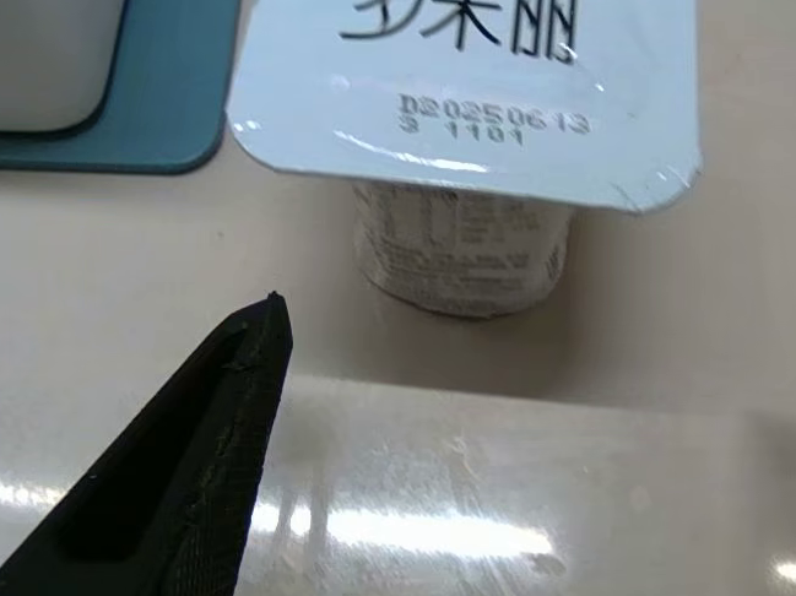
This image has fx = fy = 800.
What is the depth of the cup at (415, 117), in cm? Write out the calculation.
Physical span ≈ 6.8 cm
Endpoints: (228, 117), (698, 117)
Span in pixels = 698 − 228 = 470 px
Distance = focal length × physical span ÷ span in pixels = 800 × 6.8 ÷ 470 = 11.6 cm
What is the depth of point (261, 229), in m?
0.17
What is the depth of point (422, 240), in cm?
13.9
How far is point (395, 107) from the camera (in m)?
0.12
